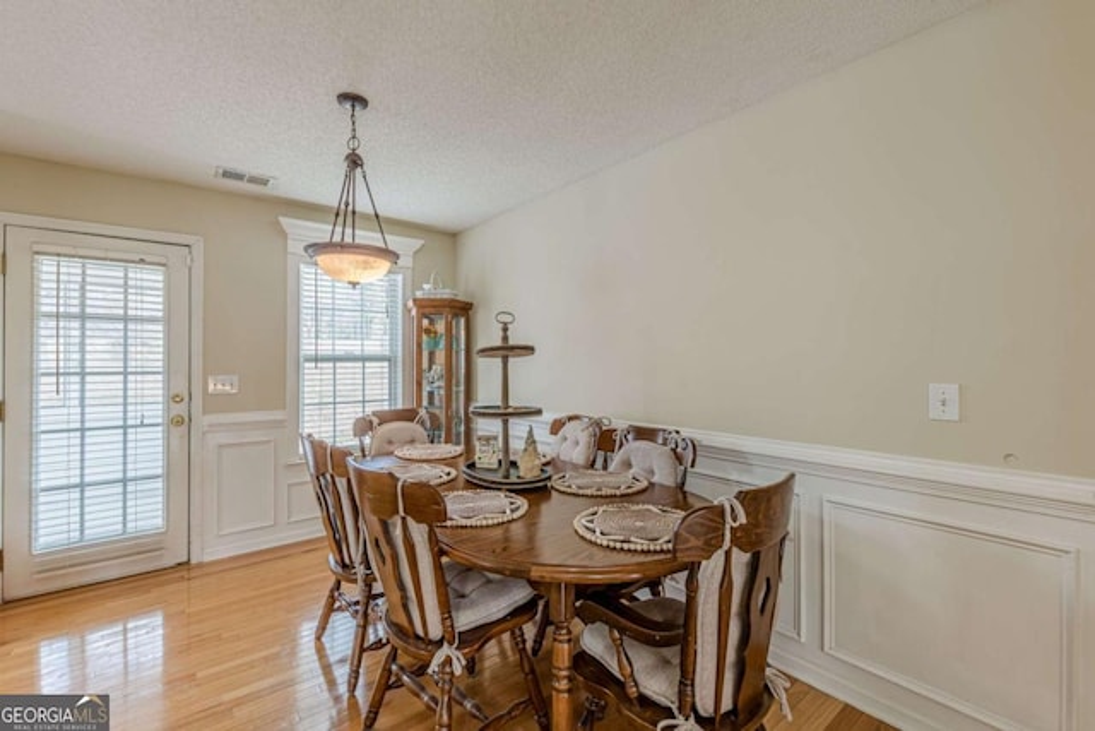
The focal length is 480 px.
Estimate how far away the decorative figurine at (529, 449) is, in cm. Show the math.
Edge pixels: (529, 426), (529, 479)
Actual size ≈ 22.6 cm
Size in pixels = 479 - 426 = 53 px
Distance = focal length · actual size / size in pixels = 480 · 22.6 / 53 = 204.7 cm
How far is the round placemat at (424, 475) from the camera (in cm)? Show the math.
Edge pixels: (392, 467), (456, 477)
Actual size ≈ 29.6 cm
Size in pixels = √((456 - 392)² + (477 - 467)²) = 65 px
Distance = focal length · actual size / size in pixels = 480 · 29.6 / 65 = 218.6 cm
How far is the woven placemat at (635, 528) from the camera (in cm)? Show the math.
Edge pixels: (573, 524), (678, 530)
Actual size ≈ 31.7 cm
Size in pixels = √((678 - 573)² + (530 - 524)²) = 105 px
Distance = focal length · actual size / size in pixels = 480 · 31.7 / 105 = 144.9 cm
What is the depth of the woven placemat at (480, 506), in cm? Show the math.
Edge pixels: (445, 508), (528, 508)
Actual size ≈ 28.6 cm
Size in pixels = 528 - 445 = 83 px
Distance = focal length · actual size / size in pixels = 480 · 28.6 / 83 = 165.4 cm
